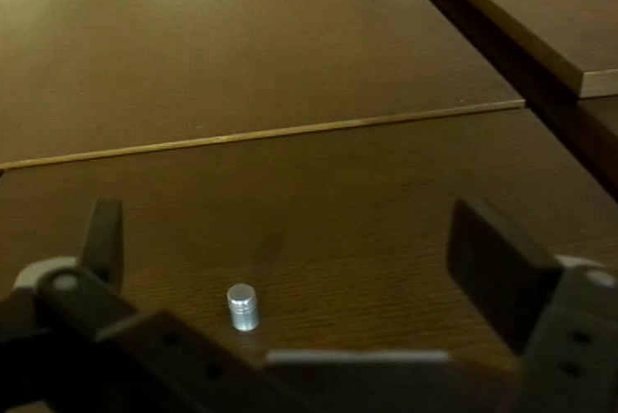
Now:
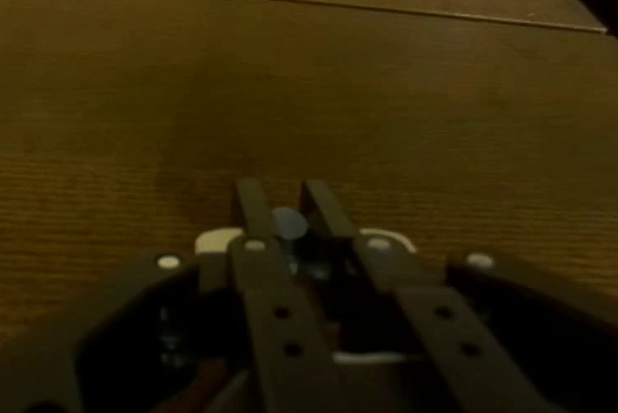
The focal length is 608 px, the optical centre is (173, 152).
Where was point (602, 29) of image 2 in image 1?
[522, 101]
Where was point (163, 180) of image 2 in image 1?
[177, 278]
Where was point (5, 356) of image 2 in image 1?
on the gripper
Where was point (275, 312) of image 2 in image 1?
on the gripper
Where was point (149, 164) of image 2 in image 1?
[168, 270]
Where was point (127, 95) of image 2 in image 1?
[154, 227]
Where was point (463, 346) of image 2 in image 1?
on the gripper
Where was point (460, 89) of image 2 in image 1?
[396, 173]
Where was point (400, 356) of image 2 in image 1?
on the gripper
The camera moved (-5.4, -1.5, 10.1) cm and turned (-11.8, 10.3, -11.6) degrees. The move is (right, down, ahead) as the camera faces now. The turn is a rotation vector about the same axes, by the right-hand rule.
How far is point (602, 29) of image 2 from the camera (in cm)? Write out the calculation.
Same point in image 1: (522, 101)
Lens distortion: small
With the camera's turn undone = (522, 101) rotated by (11.8, -10.3, 11.6) degrees = (411, 39)
Shift in x = 411 - 602 = -191 px
Pixels from centre = 411 - 173 = 238 px
Depth = (focal length × move right - pixels from centre × move ahead) / shift = (608 × (-5.4) - 238 × 10.1) / (-191) = (-3283.2 - 2403.8) / (-191) = -5687 / (-191) = 29.8 cm
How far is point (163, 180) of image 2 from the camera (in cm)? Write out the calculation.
Same point in image 1: (177, 278)
Lens distortion: small
With the camera's turn undone = (177, 278) rotated by (11.8, -10.3, 11.6) degrees = (55, 140)
Shift in x = 55 - 163 = -108 px
Pixels from centre = 55 - 173 = -118 px
Depth = (focal length × move right - pixels from centre × move ahead) / shift = (608 × (-5.4) - (-118) × 10.1) / (-108) = (-3283.2 - (-1191.8)) / (-108) = -2091.4 / (-108) = 19.4 cm
